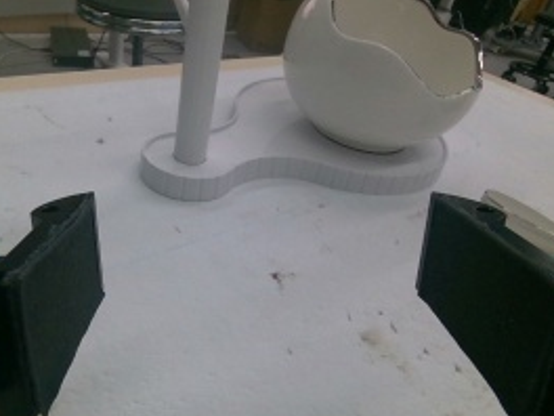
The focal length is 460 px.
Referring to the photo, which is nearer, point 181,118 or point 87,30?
point 181,118

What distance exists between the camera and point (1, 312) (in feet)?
0.206

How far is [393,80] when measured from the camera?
0.274 meters

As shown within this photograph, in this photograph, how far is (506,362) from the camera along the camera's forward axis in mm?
82

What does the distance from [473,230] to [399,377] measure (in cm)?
12.3

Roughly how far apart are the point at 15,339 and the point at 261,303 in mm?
151

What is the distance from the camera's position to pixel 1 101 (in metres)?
0.308

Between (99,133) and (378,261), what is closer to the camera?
(378,261)

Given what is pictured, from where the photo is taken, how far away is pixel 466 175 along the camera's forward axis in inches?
14.46

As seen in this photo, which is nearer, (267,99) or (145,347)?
(145,347)

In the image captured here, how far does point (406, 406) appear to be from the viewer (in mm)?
184

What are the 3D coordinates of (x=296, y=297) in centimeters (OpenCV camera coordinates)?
(0.9, 4.2, 21.9)

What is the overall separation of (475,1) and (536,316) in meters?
4.077

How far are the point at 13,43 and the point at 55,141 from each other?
2.199 meters

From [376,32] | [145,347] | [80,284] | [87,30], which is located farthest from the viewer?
[87,30]

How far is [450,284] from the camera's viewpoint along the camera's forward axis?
0.099 metres

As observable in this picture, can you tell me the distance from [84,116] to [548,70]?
11.066ft

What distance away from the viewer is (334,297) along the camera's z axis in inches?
8.85

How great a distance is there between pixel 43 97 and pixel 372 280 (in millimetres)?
268

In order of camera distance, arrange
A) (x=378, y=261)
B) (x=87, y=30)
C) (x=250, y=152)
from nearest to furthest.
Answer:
1. (x=378, y=261)
2. (x=250, y=152)
3. (x=87, y=30)

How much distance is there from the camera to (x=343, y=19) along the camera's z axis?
346 millimetres

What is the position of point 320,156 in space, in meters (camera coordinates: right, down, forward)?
(0.028, -0.034, 0.311)

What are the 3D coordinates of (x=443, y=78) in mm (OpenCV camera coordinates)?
(121, -95, 354)
